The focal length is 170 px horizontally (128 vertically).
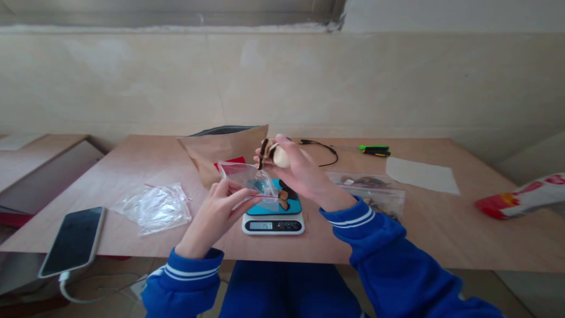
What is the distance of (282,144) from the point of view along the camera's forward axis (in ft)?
0.715

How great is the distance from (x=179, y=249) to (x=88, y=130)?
80.0 cm

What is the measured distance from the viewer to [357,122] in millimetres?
609

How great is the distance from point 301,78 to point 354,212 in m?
0.491

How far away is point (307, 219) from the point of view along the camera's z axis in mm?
392

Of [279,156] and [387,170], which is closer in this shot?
[279,156]

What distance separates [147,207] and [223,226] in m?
0.285

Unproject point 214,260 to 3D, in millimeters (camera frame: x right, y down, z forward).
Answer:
(-95, 189, 218)

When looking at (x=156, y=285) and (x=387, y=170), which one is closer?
(x=156, y=285)

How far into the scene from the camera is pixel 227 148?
1.073 ft

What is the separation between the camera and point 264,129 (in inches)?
13.56

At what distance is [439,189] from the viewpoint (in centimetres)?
50.4

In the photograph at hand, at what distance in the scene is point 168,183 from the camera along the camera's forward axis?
443 millimetres

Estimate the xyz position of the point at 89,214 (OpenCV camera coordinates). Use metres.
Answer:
(-0.444, 0.169, 0.336)

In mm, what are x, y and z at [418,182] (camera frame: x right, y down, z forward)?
(372, 89, 520)

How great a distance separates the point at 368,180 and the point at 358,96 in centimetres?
33.7

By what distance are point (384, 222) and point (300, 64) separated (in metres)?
0.524

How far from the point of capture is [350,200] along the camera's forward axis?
0.761ft

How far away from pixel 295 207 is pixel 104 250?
1.335ft

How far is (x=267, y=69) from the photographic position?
491mm
